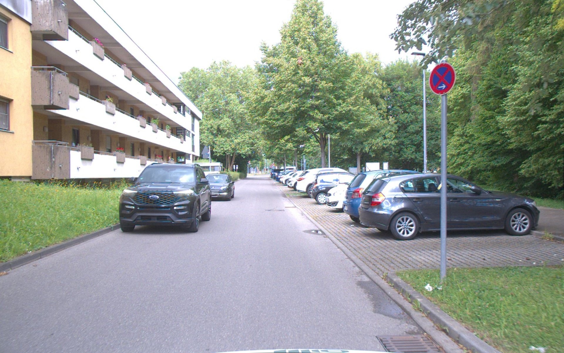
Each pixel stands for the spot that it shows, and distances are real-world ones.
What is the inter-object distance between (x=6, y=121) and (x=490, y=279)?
658 inches

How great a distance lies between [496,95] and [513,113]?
7.01 meters

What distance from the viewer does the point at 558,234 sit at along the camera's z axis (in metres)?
10.1

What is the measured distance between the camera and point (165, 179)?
14.4m

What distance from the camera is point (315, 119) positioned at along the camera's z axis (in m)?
29.1

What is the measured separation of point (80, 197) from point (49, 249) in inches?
307

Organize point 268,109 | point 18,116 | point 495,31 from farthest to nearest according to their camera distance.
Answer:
point 268,109, point 18,116, point 495,31

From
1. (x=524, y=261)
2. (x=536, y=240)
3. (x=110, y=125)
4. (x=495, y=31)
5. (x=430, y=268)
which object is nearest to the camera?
(x=495, y=31)

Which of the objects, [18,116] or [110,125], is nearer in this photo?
[18,116]

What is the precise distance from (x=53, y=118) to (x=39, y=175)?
702 centimetres

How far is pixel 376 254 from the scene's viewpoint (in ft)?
29.1

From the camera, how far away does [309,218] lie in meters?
16.8

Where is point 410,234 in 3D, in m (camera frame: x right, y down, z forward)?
(2.73, 1.29, 10.48)

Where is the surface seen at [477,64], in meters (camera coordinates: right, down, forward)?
(11.91, -6.47, 29.58)

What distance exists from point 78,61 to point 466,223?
20.1m

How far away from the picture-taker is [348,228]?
13102 millimetres

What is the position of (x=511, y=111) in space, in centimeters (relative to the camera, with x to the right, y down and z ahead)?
(846, -220, 1783)

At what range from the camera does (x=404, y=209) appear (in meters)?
10.5

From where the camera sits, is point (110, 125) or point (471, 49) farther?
point (110, 125)

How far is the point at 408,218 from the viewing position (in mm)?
10560

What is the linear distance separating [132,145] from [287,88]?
1547cm

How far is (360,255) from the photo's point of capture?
8825 millimetres

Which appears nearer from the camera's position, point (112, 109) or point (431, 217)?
point (431, 217)
